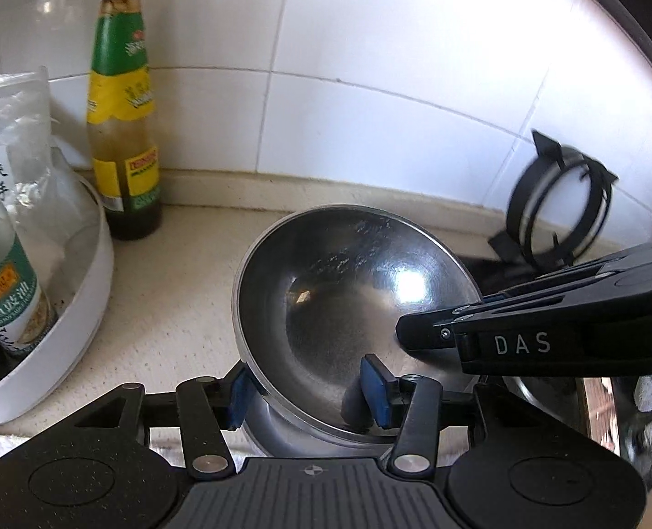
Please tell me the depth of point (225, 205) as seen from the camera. roughly 15 in
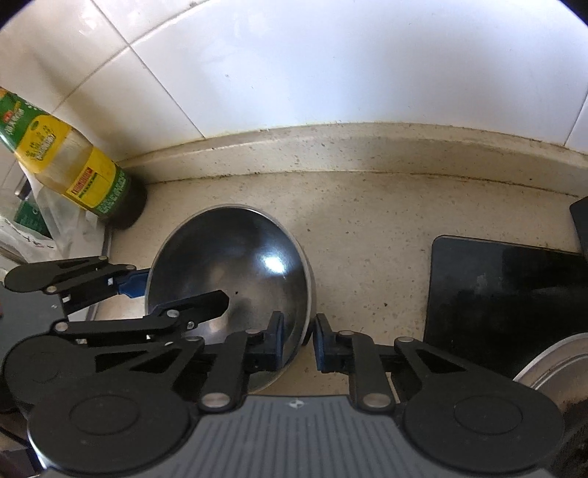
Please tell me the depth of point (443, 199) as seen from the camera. roughly 7 in
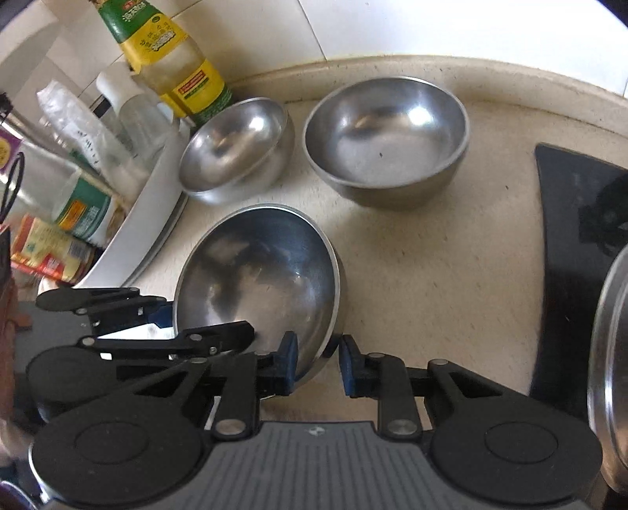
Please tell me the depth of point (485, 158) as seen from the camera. roughly 8 in
